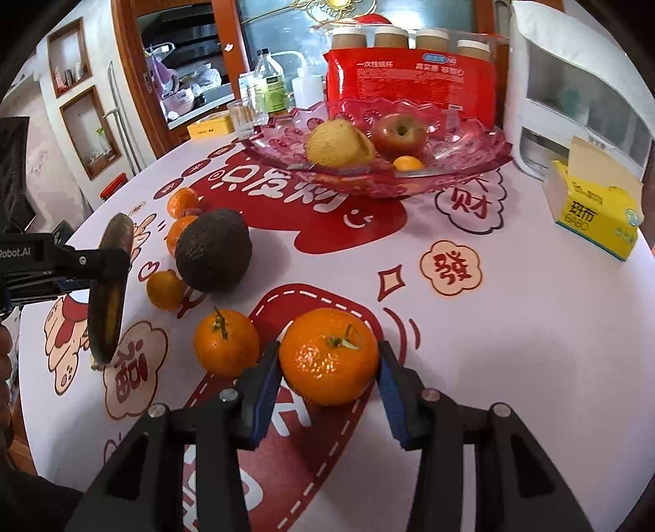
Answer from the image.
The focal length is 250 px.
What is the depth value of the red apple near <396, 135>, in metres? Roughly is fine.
About 0.24 m.
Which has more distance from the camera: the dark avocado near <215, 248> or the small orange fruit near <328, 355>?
That would be the dark avocado.
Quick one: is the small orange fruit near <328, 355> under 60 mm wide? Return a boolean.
True
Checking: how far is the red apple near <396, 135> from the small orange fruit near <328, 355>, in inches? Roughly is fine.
Just about 10 in.
